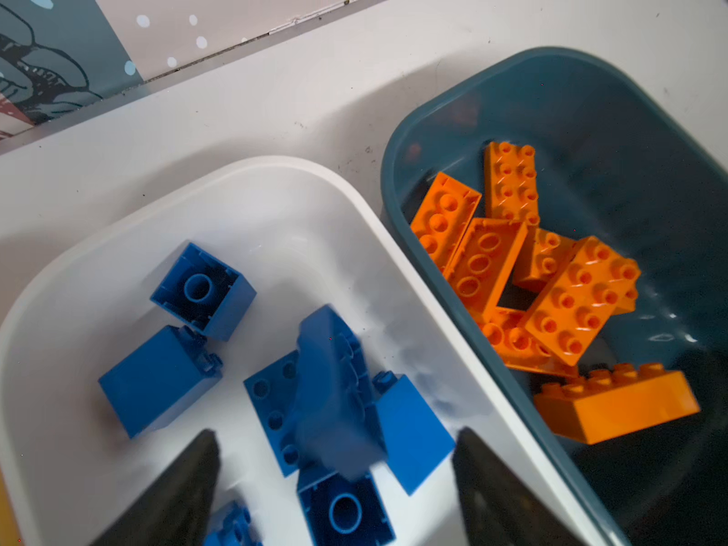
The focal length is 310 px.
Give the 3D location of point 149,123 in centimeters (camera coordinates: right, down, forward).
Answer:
(-15.7, -10.1, 20.6)

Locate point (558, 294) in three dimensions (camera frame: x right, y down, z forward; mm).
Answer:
(107, 11, 183)

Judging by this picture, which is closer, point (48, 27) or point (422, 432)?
point (422, 432)

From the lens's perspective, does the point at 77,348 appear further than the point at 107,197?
No

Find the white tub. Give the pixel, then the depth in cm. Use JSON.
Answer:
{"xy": [276, 165], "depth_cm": 14.0}

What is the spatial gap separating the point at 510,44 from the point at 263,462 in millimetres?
351

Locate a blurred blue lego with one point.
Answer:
(324, 392)

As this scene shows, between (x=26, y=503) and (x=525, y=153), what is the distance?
304 millimetres

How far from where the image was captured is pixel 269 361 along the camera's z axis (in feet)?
0.58

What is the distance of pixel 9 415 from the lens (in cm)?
10.0

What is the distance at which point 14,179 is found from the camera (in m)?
0.18

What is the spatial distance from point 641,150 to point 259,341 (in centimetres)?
24.6

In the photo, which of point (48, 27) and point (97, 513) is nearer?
point (97, 513)

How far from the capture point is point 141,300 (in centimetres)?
15.4

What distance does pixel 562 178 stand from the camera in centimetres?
23.3

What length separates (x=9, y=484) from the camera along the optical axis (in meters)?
0.09

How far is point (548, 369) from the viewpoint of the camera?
0.19 m

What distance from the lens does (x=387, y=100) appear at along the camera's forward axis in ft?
0.79

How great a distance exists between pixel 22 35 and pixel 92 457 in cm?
25.0
